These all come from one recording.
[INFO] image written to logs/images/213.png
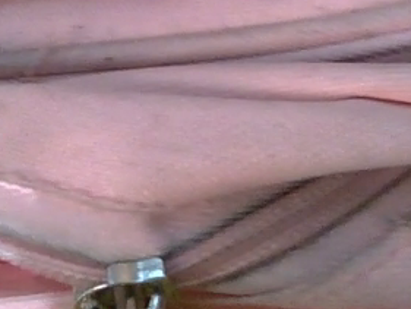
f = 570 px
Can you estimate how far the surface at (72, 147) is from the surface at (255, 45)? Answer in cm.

Approx. 3.3 cm

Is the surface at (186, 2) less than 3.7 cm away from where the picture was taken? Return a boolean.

False

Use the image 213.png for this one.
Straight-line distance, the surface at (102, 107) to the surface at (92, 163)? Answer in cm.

Approx. 0.8 cm

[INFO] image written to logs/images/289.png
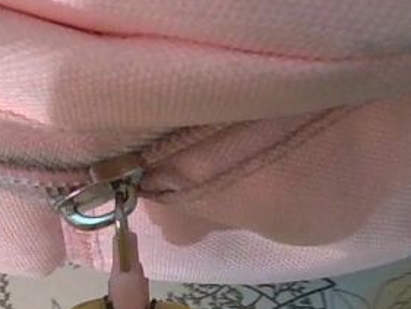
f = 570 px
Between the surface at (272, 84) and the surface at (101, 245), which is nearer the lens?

The surface at (272, 84)

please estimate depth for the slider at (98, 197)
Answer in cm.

Approx. 10.0 cm

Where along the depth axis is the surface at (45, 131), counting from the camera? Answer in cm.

Approx. 9.4 cm

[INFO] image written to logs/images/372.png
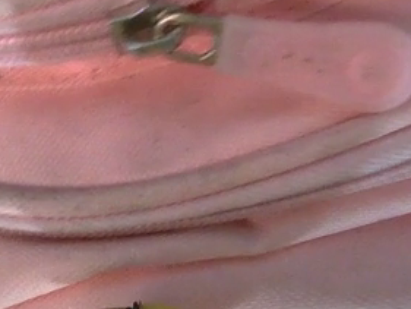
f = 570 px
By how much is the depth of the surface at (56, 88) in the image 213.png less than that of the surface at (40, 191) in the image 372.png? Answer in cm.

2.6 cm

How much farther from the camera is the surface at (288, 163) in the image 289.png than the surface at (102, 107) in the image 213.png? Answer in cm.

4.0 cm

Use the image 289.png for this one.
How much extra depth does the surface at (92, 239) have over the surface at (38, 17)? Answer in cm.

Approx. 2.6 cm

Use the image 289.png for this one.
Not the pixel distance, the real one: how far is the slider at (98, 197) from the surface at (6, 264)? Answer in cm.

Approx. 3.1 cm

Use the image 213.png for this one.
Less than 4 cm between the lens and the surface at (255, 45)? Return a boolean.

False

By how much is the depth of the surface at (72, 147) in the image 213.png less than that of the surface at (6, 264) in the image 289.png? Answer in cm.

4.2 cm

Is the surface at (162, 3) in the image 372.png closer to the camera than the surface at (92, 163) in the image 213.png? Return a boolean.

False

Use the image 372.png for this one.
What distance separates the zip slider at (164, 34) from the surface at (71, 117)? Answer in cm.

Approx. 2.4 cm

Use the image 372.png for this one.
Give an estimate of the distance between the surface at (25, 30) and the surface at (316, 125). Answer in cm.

Approx. 5.4 cm

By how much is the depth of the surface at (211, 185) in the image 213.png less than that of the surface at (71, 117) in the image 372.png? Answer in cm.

3.2 cm

